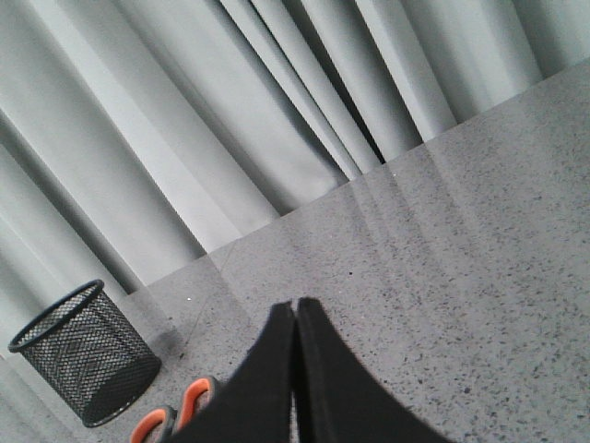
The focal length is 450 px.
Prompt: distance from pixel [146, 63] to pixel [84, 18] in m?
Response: 0.09

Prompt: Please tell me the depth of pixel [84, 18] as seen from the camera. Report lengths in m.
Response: 0.58

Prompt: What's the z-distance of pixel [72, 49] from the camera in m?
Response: 0.59

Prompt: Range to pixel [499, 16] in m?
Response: 0.56

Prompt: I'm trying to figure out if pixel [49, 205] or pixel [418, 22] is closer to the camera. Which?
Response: pixel [418, 22]

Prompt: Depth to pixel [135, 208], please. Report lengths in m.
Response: 0.68

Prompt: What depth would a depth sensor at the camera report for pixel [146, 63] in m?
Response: 0.61

